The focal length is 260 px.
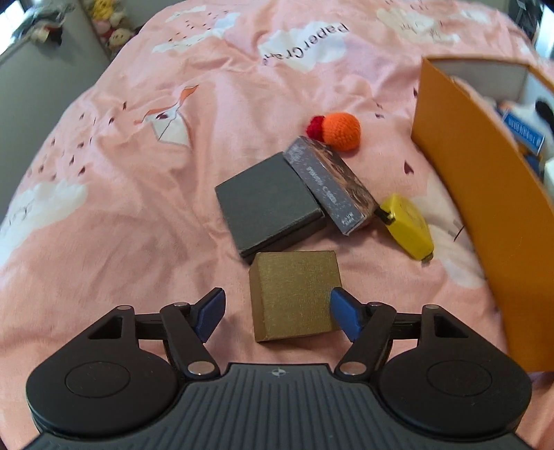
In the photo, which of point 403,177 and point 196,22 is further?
point 196,22

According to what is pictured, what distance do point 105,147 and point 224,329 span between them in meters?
0.223

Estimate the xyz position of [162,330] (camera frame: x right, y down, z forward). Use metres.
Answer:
(-0.045, 0.039, 0.088)

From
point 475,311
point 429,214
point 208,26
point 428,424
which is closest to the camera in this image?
point 428,424

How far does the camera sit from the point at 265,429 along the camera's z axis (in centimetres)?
4.1

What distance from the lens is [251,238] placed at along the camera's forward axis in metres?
0.192

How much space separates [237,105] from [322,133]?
0.114m

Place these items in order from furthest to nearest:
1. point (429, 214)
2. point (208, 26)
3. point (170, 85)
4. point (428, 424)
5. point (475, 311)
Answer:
point (208, 26) → point (170, 85) → point (429, 214) → point (475, 311) → point (428, 424)

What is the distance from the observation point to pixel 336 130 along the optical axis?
0.227 m

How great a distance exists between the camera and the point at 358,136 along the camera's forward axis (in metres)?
0.232

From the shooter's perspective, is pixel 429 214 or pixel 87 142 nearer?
pixel 429 214

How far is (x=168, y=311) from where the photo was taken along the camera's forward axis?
0.091 metres

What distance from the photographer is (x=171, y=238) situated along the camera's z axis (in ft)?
0.657

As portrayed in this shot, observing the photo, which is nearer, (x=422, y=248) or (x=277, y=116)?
(x=422, y=248)

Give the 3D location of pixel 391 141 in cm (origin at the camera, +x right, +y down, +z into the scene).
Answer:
(11.6, -9.1, 23.6)

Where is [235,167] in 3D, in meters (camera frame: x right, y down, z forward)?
(-0.042, -0.063, 0.249)

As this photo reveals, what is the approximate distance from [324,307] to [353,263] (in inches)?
2.02

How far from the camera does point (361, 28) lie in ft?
0.997

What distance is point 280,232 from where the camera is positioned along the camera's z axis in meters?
0.189

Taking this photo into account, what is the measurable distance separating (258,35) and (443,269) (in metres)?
0.455

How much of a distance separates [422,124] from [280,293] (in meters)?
0.225

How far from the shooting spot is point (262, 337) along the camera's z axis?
158 millimetres

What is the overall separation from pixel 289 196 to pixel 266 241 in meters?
0.040
